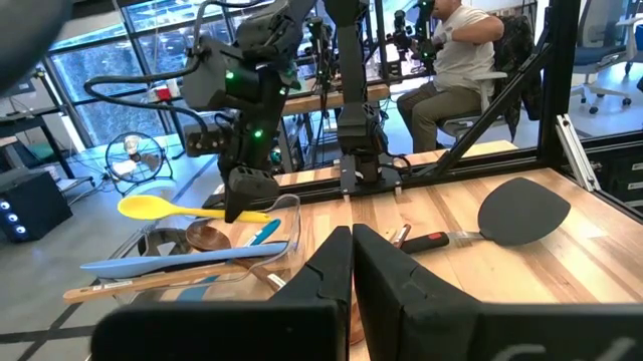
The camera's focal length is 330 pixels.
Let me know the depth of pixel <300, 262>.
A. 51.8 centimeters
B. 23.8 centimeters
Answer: A
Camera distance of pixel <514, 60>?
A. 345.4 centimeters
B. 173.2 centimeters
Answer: B
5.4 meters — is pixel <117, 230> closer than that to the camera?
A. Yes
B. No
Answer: A
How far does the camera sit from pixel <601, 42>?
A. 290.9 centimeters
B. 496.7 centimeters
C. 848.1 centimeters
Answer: A
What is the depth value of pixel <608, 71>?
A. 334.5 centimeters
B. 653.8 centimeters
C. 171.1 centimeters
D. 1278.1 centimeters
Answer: A
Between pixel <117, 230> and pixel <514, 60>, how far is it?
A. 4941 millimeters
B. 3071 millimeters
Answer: B
